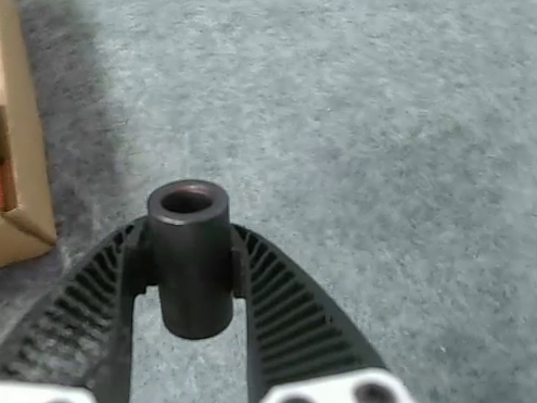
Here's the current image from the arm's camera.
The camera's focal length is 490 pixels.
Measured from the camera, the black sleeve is 12.2 centimeters away.
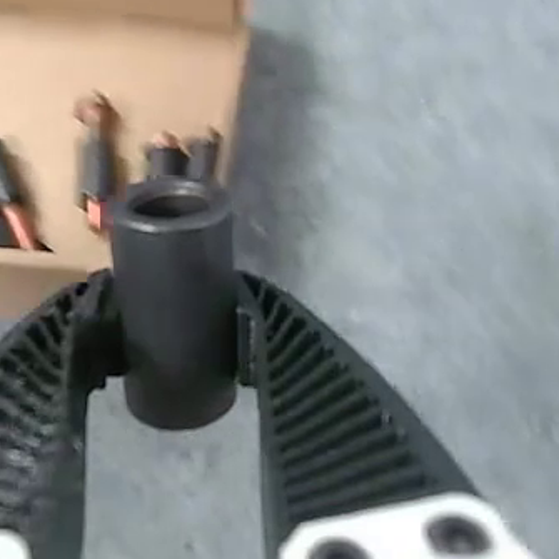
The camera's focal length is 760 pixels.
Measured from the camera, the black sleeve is 12.0 centimeters away.
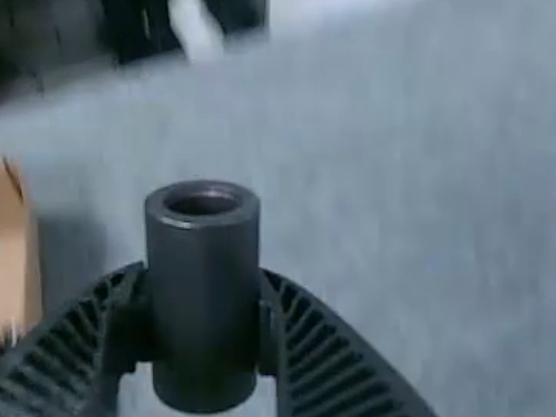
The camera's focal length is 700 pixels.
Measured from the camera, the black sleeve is 11.7 centimeters away.
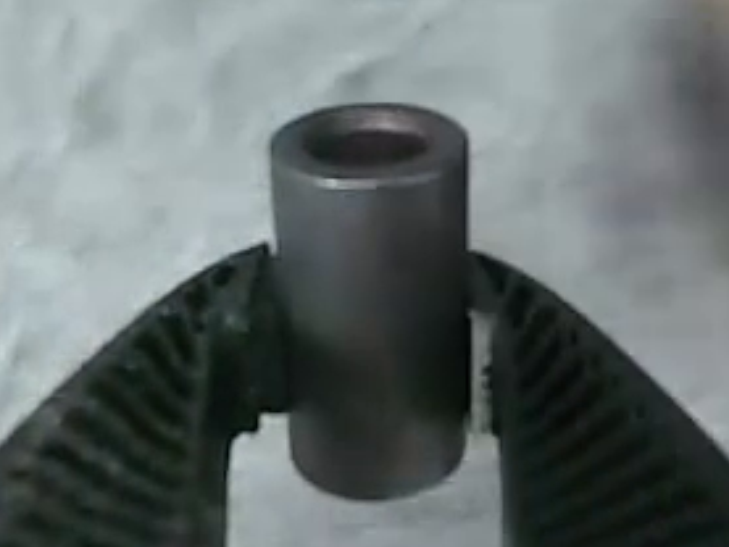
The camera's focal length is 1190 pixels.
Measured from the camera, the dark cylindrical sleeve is 11.6 centimeters away.
